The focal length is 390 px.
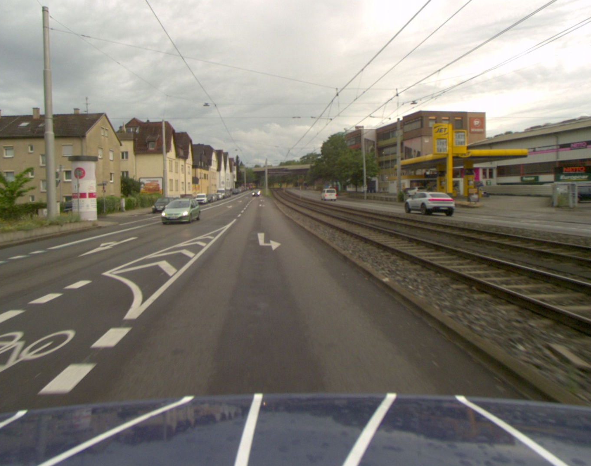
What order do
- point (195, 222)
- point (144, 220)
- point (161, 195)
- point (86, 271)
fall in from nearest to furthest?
point (86, 271), point (195, 222), point (144, 220), point (161, 195)

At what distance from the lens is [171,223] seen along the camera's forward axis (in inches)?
959

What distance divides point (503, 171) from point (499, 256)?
69498 mm

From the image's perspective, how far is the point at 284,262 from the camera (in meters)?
9.89

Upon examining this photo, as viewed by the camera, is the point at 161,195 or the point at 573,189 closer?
the point at 573,189

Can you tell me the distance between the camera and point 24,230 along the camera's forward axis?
49.7 feet

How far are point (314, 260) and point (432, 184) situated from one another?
2053 inches

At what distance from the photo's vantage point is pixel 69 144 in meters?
38.6

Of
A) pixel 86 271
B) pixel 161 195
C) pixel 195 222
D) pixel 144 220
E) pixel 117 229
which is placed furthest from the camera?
pixel 161 195

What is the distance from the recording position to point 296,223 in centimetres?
2031

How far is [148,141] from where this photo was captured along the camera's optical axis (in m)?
60.4

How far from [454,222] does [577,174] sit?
1914 centimetres

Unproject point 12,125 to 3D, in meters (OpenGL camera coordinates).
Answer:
(-31.52, 11.87, -39.93)

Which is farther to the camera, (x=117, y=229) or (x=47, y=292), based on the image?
(x=117, y=229)

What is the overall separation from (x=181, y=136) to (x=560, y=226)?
67.3m

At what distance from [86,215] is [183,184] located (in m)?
49.8

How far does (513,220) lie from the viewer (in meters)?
24.5

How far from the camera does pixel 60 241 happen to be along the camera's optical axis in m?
15.6

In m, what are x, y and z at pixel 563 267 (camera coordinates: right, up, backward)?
(6.02, -0.73, -9.74)

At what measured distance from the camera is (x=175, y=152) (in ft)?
212

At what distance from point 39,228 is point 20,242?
1923mm

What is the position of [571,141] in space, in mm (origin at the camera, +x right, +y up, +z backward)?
(39239, 13503, -59867)

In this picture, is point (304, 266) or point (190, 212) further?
point (190, 212)
